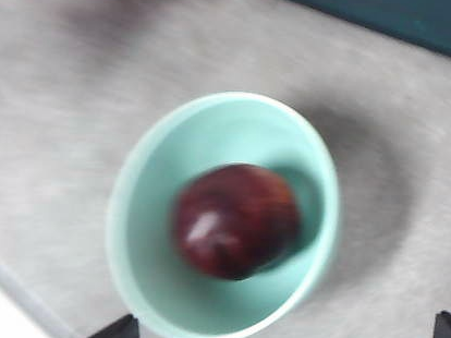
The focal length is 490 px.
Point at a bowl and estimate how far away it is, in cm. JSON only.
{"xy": [192, 308], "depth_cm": 25.5}
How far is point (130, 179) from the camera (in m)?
0.25
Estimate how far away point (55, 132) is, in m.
0.37
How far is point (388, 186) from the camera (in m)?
0.26
